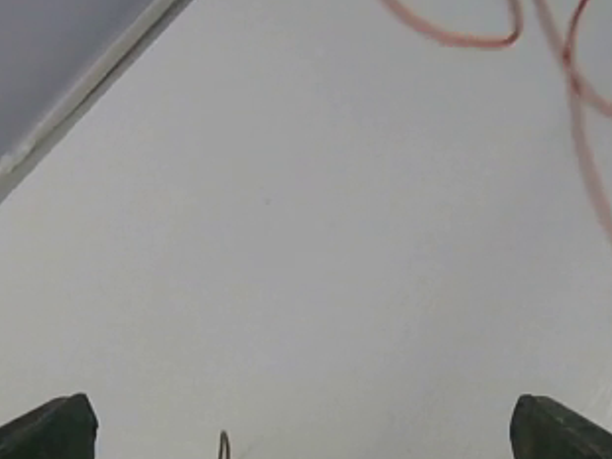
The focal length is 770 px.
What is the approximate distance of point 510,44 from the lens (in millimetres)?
511

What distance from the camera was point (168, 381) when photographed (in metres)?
0.42

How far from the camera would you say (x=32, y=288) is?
1.628ft

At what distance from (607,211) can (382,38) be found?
21.7 centimetres

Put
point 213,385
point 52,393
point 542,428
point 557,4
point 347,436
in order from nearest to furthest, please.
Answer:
point 542,428 < point 347,436 < point 213,385 < point 52,393 < point 557,4

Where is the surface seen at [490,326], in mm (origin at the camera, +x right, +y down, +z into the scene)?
(94, 49, 384)

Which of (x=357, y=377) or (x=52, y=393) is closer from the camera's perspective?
(x=357, y=377)

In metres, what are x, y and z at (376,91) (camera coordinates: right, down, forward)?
(0.047, -0.089, 0.520)

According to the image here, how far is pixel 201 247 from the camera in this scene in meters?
0.48

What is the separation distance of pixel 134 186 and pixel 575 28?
305 millimetres

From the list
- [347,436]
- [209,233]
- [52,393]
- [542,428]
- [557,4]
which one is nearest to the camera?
[542,428]

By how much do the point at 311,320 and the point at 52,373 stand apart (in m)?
0.16

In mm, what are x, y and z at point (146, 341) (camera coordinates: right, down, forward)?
(-91, 65, 442)

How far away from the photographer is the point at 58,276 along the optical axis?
19.51 inches

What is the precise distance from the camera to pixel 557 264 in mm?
395

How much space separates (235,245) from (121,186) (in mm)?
112

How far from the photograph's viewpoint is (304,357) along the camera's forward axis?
404 mm

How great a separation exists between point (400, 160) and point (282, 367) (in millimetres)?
151

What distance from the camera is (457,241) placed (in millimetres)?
424

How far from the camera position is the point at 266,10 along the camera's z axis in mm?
613

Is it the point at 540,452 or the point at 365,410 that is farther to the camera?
the point at 365,410

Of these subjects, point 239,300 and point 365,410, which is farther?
point 239,300

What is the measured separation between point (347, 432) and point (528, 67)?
10.40 inches
